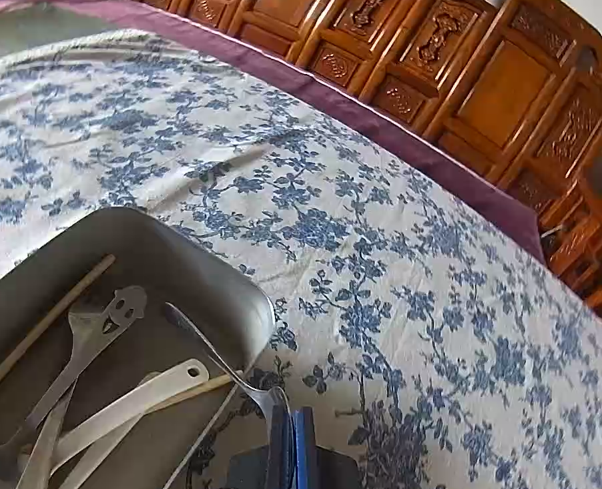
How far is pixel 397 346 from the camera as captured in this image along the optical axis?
0.31m

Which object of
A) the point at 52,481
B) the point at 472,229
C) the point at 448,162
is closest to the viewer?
the point at 52,481

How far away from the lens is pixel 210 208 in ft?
1.11

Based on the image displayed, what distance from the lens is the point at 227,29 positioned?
1.23 meters

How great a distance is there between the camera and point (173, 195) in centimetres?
33.3

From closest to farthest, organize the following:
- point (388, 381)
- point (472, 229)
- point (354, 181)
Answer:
point (388, 381)
point (354, 181)
point (472, 229)

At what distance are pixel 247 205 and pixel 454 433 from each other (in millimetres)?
257

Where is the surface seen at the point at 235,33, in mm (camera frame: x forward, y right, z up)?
(1231, -208, 714)

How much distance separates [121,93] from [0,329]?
0.35 meters

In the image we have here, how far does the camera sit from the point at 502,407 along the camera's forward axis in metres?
0.31

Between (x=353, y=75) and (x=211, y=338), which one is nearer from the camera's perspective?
(x=211, y=338)

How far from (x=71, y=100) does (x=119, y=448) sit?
1.259ft

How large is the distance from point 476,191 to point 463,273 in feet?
2.12

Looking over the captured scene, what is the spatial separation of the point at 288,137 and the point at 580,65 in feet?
3.50

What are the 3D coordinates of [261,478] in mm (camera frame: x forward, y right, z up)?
(83, -9, -53)

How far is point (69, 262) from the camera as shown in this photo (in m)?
0.21

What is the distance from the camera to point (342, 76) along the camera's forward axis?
1.19 metres

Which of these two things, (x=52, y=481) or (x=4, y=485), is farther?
(x=52, y=481)

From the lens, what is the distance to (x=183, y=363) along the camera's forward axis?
224mm

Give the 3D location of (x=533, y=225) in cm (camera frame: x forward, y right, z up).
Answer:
(104.3, 65.9, 8.0)

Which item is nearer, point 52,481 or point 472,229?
point 52,481

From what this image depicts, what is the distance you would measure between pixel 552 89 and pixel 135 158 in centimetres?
118.5

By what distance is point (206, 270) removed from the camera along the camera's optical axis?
0.23 meters
